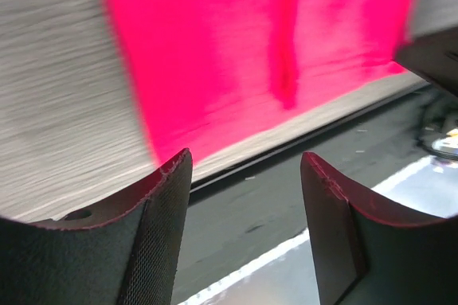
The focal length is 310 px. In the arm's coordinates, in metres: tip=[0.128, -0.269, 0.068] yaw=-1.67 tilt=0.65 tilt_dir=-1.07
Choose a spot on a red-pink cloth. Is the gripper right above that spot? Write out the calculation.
Red-pink cloth: pixel (248, 25)
Where the gripper would land: (201, 109)
Gap right in the image ~ 0.033 m
Gap up in the image ~ 0.046 m
Image right, in the arm's axes = (cos(yaw), sin(yaw)) = (cos(-1.67), sin(-1.67)) = (-0.099, -0.995)
Image up, in the arm's axes = (-sin(yaw), cos(yaw)) = (0.995, -0.099)
Move = gap right * image right + gap up * image up = 0.033 * (-0.099, -0.995) + 0.046 * (0.995, -0.099) = (0.043, -0.037) m
Target = tip + move = (0.128, -0.269) + (0.043, -0.037) = (0.171, -0.306) m
Distance to move = sqrt(0.043**2 + (-0.037)**2) = 0.057 m
Lined up (within 0.02 m)? 0.057 >= 0.02, so no
